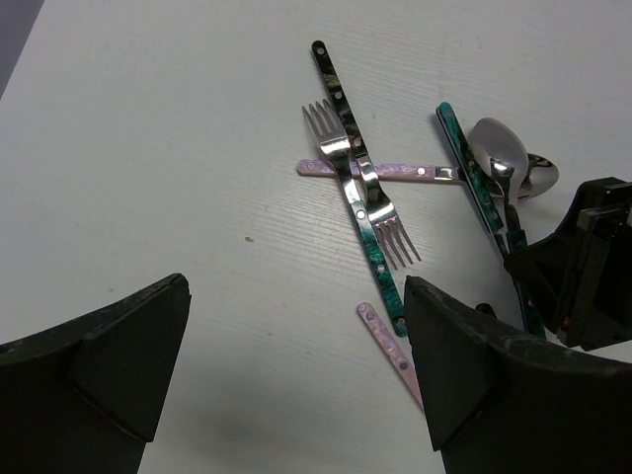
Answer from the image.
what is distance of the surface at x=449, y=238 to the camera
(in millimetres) 322
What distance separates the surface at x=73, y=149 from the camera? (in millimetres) 333
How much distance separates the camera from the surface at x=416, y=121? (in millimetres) 337
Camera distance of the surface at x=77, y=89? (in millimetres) 341
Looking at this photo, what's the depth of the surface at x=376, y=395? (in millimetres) 305
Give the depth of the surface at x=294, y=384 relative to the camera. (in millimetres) 306
